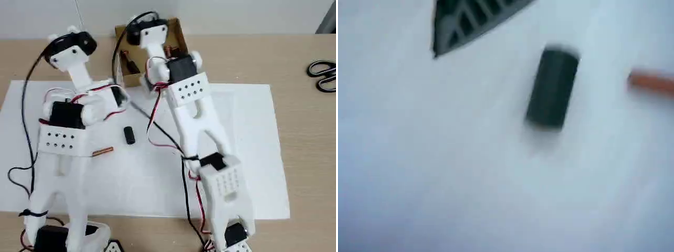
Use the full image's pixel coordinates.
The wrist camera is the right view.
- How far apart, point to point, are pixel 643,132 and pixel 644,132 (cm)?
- About 0.1 centimeters
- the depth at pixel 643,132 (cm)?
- About 23.4 centimeters
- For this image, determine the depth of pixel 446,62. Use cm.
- About 24.4 centimeters
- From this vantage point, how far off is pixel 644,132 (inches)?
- About 9.2 inches
